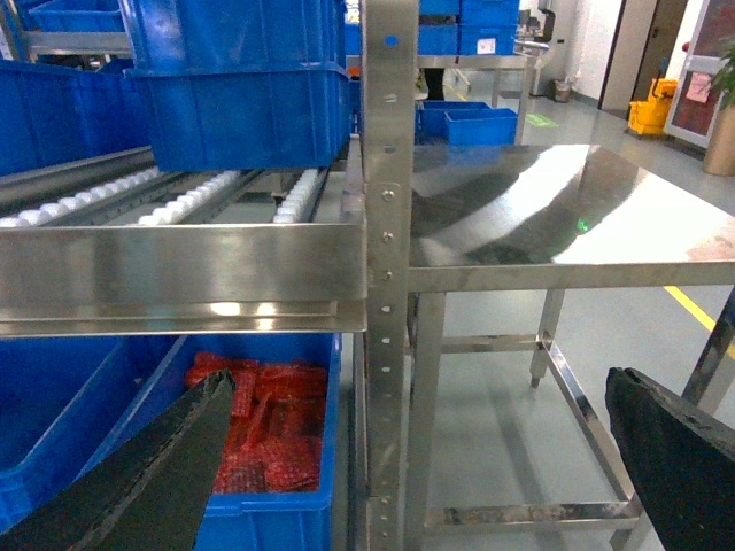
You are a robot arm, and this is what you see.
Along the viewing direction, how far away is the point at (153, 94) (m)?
Roughly 0.780 m

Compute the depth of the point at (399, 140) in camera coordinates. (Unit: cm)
Roughly 46.8 cm

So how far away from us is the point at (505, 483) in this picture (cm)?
Roughly 121.6 cm

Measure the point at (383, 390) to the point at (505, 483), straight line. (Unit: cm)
Roughly 75.5 cm

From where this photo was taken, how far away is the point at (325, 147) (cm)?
Roughly 81.3 cm

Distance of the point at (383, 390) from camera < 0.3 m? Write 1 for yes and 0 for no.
0

